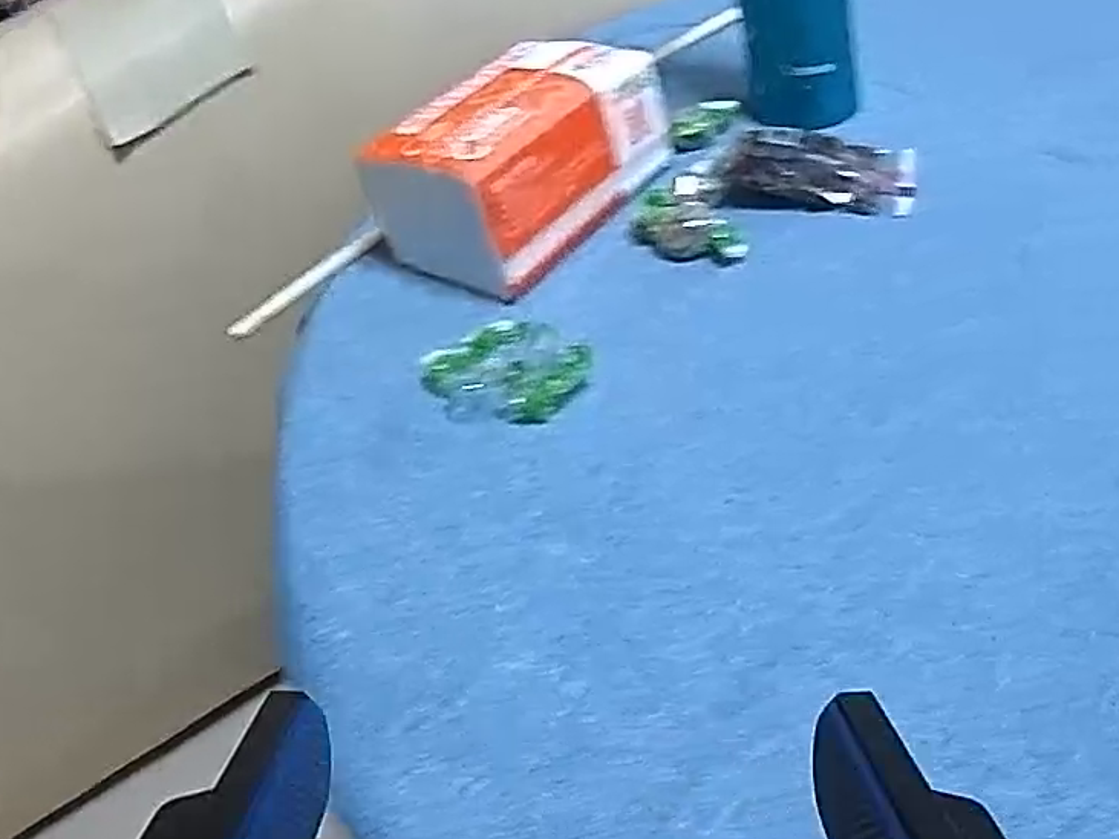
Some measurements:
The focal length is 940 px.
Distance of the orange box at column 486, row 187 relative to the thin white stick at column 316, row 276? I need it in inches. Answer in JSON. Answer: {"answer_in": 5.5}
What's the span of the orange box at column 486, row 187 along its longest direction? I need it in inches. Answer in JSON. Answer: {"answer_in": 6.1}
From where this photo was taken, how far away is the thin white stick at column 316, row 276? I need it in inches. Answer in JSON. Answer: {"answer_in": 18.9}
